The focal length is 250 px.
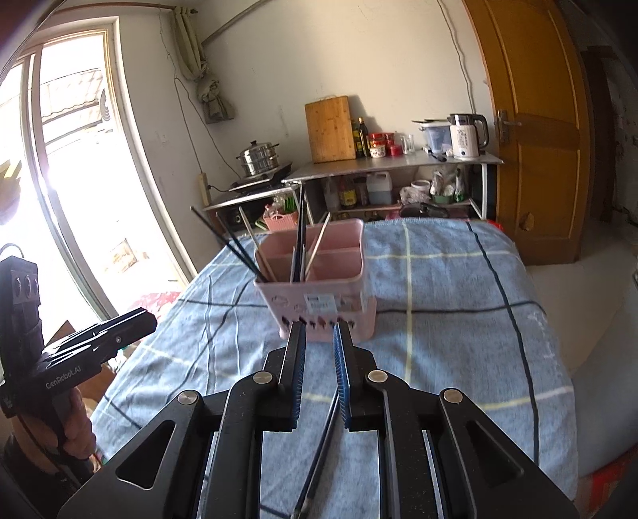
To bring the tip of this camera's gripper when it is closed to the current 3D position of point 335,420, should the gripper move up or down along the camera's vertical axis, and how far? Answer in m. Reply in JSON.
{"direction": "down", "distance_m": 0.137}

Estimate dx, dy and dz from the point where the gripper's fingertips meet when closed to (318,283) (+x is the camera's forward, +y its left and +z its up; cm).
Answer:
(16.2, -0.1, 1.8)

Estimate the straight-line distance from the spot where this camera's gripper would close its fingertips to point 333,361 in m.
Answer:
0.208

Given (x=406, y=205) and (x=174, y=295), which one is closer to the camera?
(x=406, y=205)

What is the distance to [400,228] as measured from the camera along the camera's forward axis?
56.0cm

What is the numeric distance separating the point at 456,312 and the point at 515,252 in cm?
24.7

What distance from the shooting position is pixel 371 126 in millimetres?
1398

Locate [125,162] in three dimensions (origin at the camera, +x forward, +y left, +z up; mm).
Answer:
(1114, 1248, 686)

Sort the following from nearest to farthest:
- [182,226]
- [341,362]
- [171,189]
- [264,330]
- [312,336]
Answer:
1. [341,362]
2. [312,336]
3. [264,330]
4. [171,189]
5. [182,226]

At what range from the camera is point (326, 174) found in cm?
123.1

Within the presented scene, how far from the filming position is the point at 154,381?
1.112ft

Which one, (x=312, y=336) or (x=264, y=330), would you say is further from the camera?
(x=264, y=330)

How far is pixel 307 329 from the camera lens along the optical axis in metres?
0.354

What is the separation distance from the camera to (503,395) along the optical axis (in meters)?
0.191

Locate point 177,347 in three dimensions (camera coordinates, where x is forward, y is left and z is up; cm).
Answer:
(40.6, 27.2, -15.5)

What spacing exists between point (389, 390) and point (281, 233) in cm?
32.8

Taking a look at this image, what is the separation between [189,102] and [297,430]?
194.2 cm

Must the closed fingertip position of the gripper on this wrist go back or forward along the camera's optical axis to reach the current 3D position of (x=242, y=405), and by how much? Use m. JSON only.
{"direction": "back", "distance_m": 0.066}

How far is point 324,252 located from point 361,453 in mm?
249

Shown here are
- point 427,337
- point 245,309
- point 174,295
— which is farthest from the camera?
point 174,295

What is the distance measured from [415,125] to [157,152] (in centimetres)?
164.5

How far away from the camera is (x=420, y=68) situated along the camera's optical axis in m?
1.054

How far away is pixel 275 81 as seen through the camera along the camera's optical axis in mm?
1362

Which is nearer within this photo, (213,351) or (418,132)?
(213,351)

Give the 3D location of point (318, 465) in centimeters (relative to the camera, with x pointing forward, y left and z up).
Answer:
(19.7, -0.1, -20.8)

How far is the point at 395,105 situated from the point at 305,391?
64.15 inches

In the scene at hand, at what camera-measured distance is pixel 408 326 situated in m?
0.328
